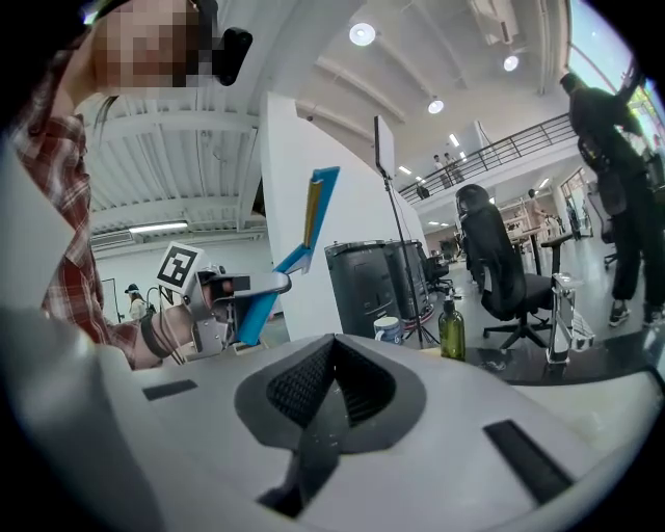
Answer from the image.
Q: What's the distance from my viewpoint to the surface at (250,325)? Answer in metres. Number only.
A: 0.20
Q: What's the distance from my viewpoint to the surface at (472,201)? Answer in metres. Number only.
A: 0.72
Q: What's the distance from my viewpoint to the surface at (388,340)? Answer in metres. Number only.
A: 0.41
Q: What's the distance from my viewpoint to the surface at (355,144)? Answer in metres. Number only.
A: 5.15
Q: What's the distance from my viewpoint to the surface at (337,151)? Answer in metres. Number only.
A: 2.54
Q: What's the distance from my viewpoint to the surface at (344,152)? Answer in metres. Number only.
A: 2.66
Q: How far into the scene is the surface at (205,229), counting from the camera? Answer in metres. Number only.
A: 3.30
Q: Taking depth into account, what's the distance between the surface at (344,152) and the surface at (337,151)? Answer in metres. Number only.
A: 0.21
